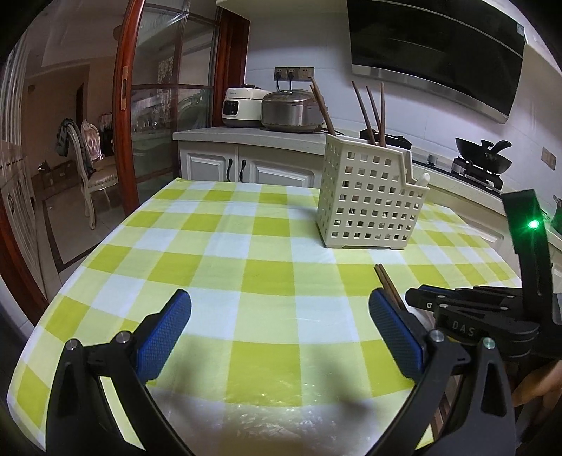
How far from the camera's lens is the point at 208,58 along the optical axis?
1029 millimetres

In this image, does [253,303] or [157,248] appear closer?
[253,303]

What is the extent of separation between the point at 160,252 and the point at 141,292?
7.5 centimetres

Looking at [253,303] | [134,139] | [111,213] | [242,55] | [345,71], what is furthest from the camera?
[111,213]

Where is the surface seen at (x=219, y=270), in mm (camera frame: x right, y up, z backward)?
(-71, -46, -243)

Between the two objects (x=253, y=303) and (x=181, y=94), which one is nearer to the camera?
(x=253, y=303)

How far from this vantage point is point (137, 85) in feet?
2.321

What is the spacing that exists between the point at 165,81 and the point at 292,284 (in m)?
1.250

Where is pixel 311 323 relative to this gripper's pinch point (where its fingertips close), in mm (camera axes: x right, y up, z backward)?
(29, -52, -59)

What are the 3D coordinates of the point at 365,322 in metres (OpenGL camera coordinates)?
(0.085, -0.091, -0.191)

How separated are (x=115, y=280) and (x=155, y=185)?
41.92 inches

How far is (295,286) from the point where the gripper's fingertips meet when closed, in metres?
0.106

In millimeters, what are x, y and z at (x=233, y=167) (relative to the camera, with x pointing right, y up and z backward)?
(-190, 261, -848)

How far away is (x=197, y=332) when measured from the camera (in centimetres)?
16.9

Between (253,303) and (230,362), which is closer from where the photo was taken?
(230,362)

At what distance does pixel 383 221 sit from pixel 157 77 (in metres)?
1.238

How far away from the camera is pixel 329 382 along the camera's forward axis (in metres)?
0.137

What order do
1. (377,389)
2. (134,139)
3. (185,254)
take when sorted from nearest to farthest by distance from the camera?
(377,389), (185,254), (134,139)

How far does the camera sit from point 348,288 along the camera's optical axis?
0.762ft

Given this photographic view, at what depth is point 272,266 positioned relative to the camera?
259 mm

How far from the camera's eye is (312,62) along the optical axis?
0.982m

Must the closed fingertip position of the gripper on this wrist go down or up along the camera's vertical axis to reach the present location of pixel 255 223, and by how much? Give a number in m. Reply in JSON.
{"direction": "up", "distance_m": 0.047}

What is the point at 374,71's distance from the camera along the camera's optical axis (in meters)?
0.800

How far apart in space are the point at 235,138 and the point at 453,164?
814 mm

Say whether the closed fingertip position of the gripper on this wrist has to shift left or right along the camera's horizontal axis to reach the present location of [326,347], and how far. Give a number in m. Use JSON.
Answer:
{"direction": "right", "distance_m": 0.041}

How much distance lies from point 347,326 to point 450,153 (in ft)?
3.977

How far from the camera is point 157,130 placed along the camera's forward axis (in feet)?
3.127
